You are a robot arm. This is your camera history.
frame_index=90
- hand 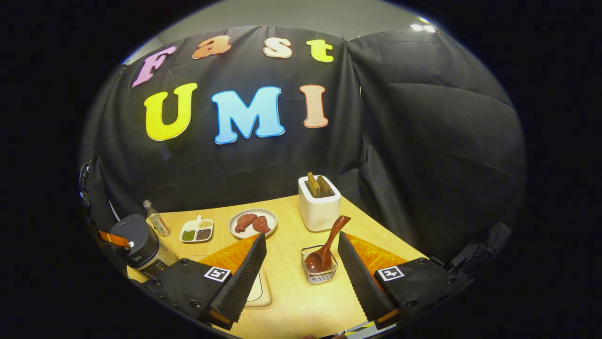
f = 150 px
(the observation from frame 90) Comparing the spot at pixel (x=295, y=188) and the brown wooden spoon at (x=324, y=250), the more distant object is the spot at pixel (x=295, y=188).
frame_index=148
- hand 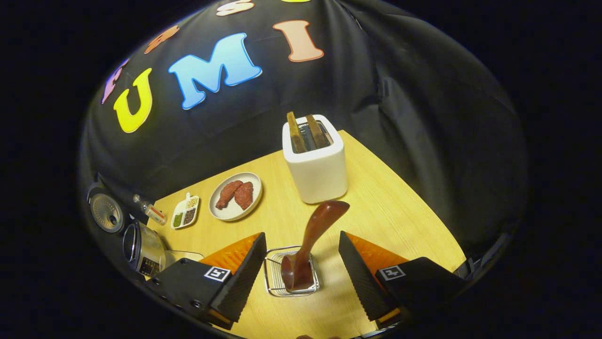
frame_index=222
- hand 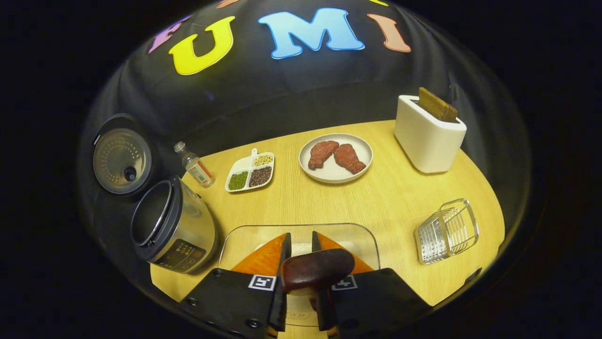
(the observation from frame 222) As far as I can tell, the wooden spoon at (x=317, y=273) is 6.1 cm from the camera.
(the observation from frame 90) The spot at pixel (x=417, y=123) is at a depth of 55.8 cm.
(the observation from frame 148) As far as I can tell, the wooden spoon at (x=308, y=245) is 15.9 cm from the camera.
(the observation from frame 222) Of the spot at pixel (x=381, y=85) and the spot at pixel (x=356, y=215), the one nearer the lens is the spot at pixel (x=356, y=215).
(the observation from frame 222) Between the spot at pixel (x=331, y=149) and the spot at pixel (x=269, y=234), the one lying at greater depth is the spot at pixel (x=331, y=149).
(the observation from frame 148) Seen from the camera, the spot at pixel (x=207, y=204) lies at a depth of 45.0 cm.
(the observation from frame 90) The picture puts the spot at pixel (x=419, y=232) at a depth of 63.8 cm.
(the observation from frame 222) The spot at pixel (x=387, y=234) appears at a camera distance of 22.9 cm.
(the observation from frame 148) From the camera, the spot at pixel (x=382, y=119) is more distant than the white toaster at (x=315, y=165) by 36.7 cm.
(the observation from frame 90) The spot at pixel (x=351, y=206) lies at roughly 65.9 cm from the camera.
